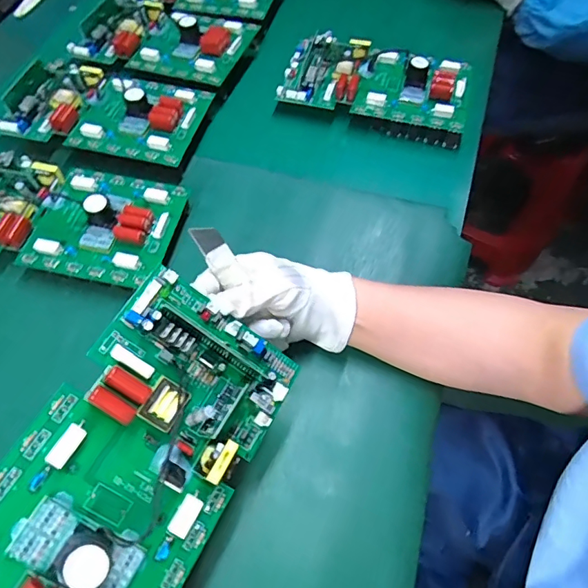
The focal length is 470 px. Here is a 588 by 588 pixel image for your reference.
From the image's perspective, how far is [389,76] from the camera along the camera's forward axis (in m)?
0.58

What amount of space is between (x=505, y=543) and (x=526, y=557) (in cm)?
2.5

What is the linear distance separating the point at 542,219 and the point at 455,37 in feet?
2.49

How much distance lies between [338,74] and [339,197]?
6.37 inches

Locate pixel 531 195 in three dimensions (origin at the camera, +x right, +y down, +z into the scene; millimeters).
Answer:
(663, -275, 1312)

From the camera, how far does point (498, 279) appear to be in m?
1.30

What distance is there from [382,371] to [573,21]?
60.5 centimetres

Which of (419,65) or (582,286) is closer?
(419,65)

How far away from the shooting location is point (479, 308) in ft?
1.32

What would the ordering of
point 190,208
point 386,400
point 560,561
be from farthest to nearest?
point 190,208 → point 386,400 → point 560,561

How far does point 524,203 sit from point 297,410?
1.20 m

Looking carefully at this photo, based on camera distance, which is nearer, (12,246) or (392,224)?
(12,246)

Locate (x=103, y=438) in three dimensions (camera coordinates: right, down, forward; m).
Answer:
(-0.113, 0.086, 0.279)

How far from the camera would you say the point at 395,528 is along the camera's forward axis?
0.36 metres

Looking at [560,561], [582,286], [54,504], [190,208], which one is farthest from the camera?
[582,286]

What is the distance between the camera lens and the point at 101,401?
26.8cm

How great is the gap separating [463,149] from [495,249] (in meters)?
0.74

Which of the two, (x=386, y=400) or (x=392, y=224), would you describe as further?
(x=392, y=224)

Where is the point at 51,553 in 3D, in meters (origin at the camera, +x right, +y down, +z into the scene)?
(-0.129, 0.138, 0.251)

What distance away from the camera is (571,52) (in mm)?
722

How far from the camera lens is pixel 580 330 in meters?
0.37

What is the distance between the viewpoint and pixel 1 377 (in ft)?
1.41

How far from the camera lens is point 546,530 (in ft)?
1.14
